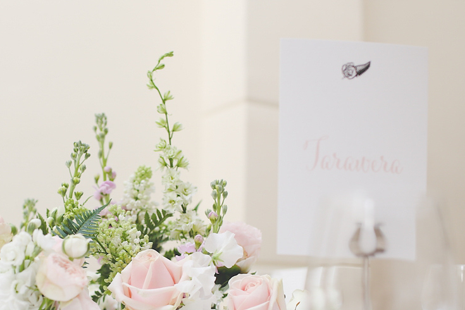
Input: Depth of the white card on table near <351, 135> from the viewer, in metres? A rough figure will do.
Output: 0.86 metres
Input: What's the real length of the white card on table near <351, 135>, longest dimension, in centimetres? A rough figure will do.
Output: 21 centimetres
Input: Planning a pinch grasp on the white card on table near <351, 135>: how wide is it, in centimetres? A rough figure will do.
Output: 14 centimetres
